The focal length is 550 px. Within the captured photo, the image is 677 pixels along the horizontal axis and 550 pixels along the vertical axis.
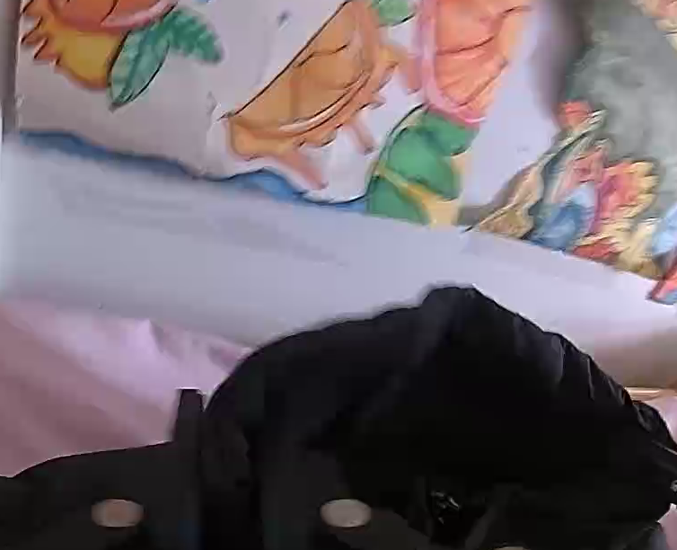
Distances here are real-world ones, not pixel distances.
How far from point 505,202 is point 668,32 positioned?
0.160m

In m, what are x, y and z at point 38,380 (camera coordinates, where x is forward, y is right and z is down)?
(0.216, -0.131, 0.048)

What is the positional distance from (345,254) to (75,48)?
0.186m

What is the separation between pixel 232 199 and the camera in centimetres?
28.2

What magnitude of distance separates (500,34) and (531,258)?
16.1cm

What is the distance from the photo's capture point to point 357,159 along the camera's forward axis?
0.934 feet

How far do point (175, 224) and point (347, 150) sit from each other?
98mm

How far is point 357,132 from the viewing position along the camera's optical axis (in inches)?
10.83

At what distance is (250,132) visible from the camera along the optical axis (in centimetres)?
25.8

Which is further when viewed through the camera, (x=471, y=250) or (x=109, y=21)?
(x=471, y=250)

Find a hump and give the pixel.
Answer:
[455,368]

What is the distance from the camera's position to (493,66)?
0.271 meters

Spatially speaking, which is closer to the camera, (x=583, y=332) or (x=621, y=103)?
(x=621, y=103)

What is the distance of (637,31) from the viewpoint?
0.276m

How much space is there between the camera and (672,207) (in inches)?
14.70

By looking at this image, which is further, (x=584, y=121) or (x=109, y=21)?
(x=584, y=121)

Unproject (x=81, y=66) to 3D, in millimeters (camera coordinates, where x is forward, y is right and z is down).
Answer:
(216, -112, -95)

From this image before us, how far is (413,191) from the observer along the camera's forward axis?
30.7 cm
